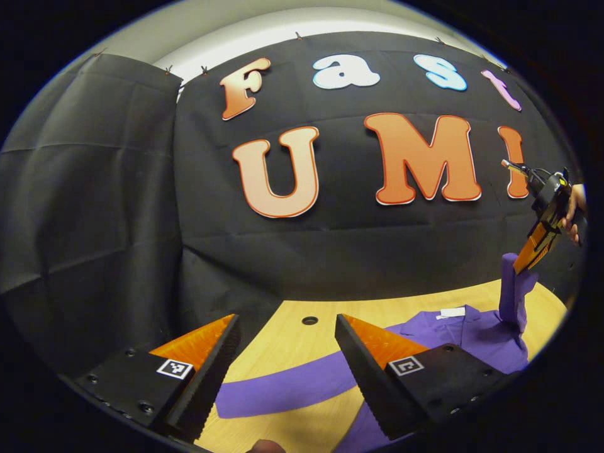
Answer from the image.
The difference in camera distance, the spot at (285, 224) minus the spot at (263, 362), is 12 in.
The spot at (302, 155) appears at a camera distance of 25 in.
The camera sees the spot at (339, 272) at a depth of 29 in.
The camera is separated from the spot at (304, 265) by 30 in.
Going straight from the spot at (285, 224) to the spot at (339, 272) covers 11 in.
